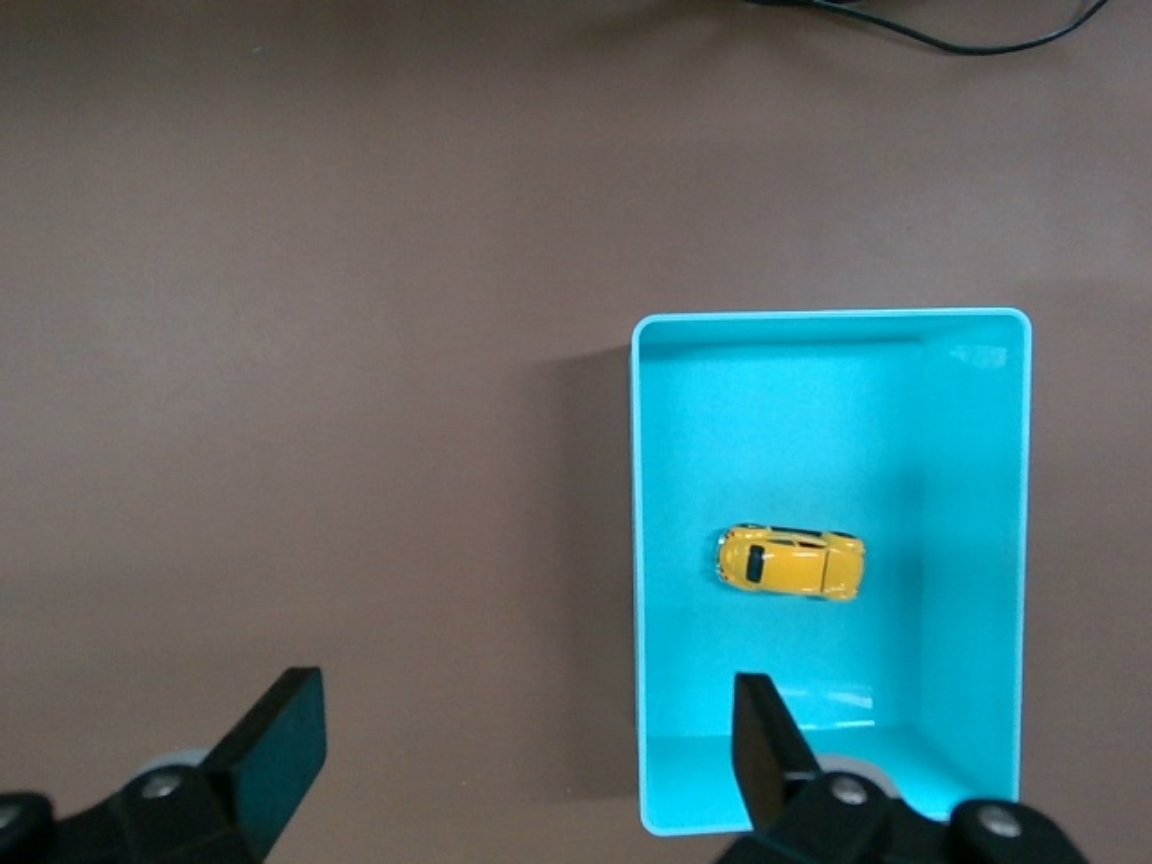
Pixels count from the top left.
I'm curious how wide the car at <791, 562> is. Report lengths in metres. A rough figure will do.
0.05
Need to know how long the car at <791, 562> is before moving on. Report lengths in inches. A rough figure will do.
4
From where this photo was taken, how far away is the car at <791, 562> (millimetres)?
492
